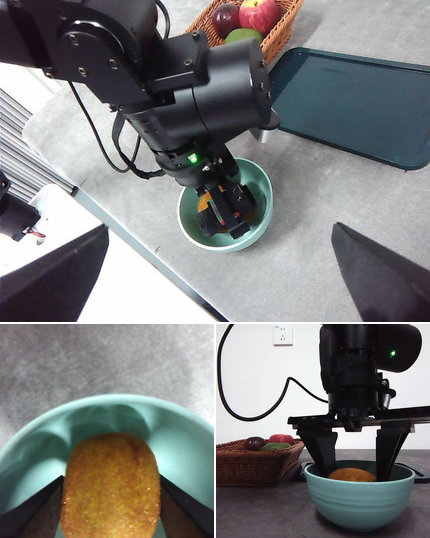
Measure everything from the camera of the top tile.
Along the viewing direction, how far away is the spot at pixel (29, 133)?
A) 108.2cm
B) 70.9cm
B)
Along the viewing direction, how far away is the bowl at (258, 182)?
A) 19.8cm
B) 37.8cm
B)
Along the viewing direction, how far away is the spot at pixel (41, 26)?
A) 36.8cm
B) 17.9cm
B)
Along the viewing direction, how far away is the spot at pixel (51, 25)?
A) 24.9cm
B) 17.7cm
B)
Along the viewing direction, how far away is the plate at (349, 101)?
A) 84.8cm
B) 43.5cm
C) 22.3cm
B)
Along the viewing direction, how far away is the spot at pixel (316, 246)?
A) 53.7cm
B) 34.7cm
B)
